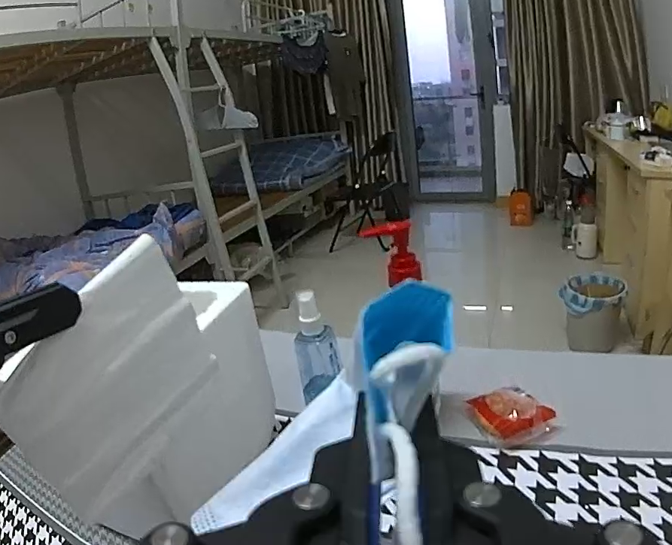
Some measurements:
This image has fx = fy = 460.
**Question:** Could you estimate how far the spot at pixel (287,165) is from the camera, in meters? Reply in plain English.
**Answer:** The camera is 3.40 m from the spot at pixel (287,165).

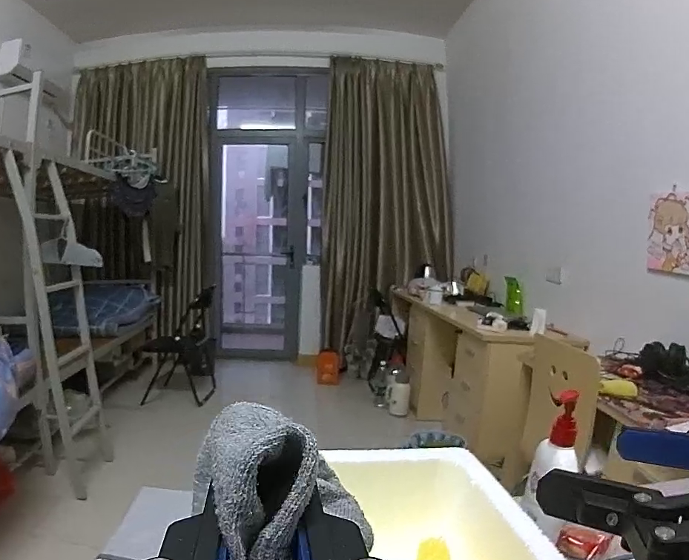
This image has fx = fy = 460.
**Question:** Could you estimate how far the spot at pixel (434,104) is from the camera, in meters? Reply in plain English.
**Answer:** The camera is 3.88 m from the spot at pixel (434,104).

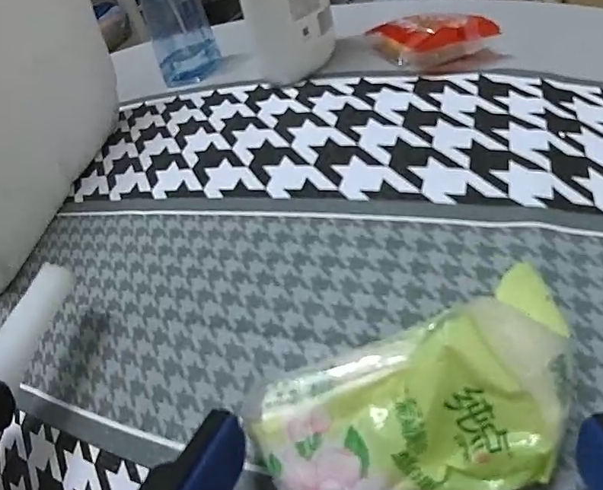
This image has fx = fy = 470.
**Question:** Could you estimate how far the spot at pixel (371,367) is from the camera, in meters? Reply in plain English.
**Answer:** The camera is 0.10 m from the spot at pixel (371,367).

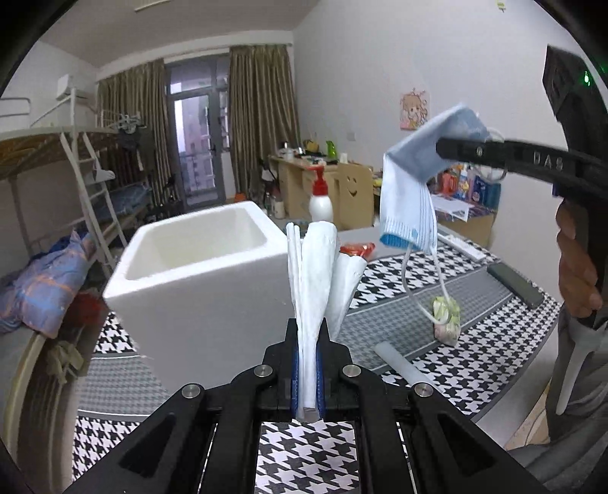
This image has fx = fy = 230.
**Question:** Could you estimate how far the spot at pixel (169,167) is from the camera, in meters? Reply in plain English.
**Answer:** The camera is 2.99 m from the spot at pixel (169,167).

